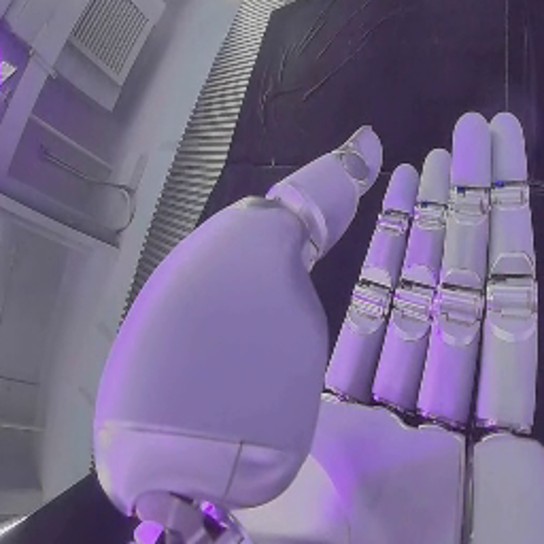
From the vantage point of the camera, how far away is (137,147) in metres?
1.843

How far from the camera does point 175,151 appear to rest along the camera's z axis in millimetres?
1806

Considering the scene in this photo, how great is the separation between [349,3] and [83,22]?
1.586 meters

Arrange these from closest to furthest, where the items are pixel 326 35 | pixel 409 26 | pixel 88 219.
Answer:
pixel 409 26 → pixel 326 35 → pixel 88 219

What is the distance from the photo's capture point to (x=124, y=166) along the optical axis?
1.840 meters

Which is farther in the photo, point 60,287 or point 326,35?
point 60,287

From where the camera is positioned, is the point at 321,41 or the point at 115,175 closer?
the point at 321,41

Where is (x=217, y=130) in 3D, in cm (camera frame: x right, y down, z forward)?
(-29.2, -57.8, 140.5)

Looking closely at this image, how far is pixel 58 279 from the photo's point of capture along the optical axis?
1507 mm

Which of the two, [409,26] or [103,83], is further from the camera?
[103,83]

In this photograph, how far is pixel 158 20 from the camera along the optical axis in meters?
1.670

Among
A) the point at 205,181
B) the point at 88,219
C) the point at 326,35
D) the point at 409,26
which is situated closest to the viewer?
the point at 409,26

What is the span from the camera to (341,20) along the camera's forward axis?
99.1 centimetres

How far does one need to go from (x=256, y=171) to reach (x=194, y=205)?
1.330 feet

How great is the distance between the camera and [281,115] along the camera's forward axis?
111.4 cm

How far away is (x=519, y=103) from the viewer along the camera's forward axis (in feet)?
1.838

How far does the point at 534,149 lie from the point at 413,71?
1.454 feet

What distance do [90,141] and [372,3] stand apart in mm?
1841

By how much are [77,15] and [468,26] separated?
6.506 ft

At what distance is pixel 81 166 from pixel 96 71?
20.53 inches

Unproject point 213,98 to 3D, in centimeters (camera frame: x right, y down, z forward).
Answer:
(-35.2, -78.1, 150.9)

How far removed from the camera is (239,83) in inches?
53.92

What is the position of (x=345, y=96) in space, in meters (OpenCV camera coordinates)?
(0.256, -0.505, 0.926)
